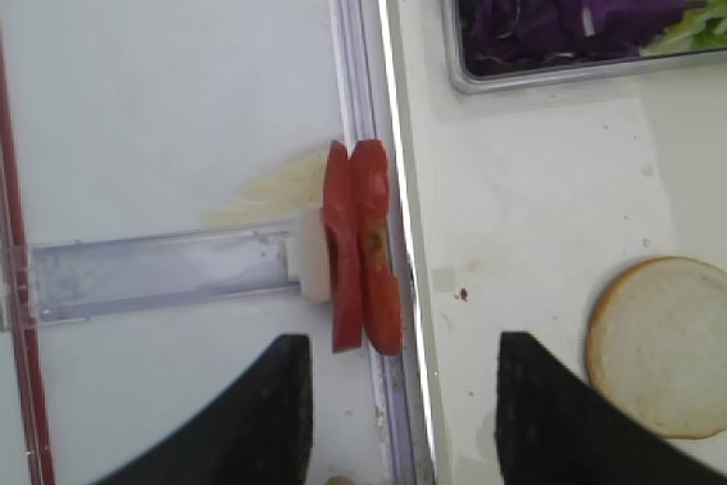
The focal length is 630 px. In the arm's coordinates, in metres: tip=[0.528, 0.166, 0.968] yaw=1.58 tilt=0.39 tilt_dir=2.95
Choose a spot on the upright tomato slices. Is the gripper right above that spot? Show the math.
Upright tomato slices: at (366, 248)
Going straight down, the gripper lands at: (375, 306)
Error right in the picture ≈ -0.004 m
Error up in the picture ≈ 0.023 m
Picture right, in the arm's axes = (cos(yaw), sin(yaw)) = (cos(1.58), sin(1.58)) = (-0.009, 1.000)
Picture up, in the arm's axes = (-sin(yaw), cos(yaw)) = (-1.000, -0.009)
Move = error right × picture right + error up × picture up = -0.004 × (-0.009, 1.000) + 0.023 × (-1.000, -0.009) = (-0.023, -0.004) m
Goal = tip + move = (0.528, 0.166) + (-0.023, -0.004) = (0.505, 0.162) m
Length of the move = √((-0.023)² + (-0.004)²) = 0.023 m
Lined up (within 0.02 m)? 0.023 ≥ 0.02, so no
